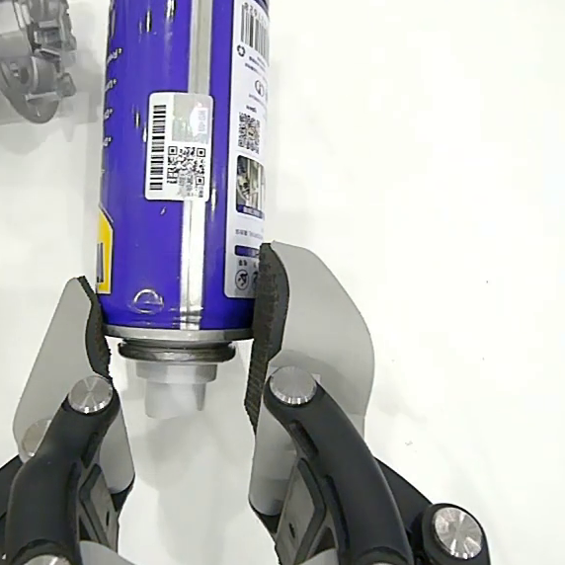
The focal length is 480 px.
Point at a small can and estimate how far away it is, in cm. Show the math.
Position in the image: (186, 57)
Opposite edges: (101, 180), (264, 188)
Span in the image = √((264 − 101)² + (188 − 180)²) = 163 px
Physical span ≈ 3.9 cm
Distance from the camera = focal length × physical span / span in the image = 480 × 3.9 / 163 = 11.5 cm
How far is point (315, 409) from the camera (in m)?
0.082
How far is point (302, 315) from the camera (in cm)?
9.8
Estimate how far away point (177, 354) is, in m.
0.112
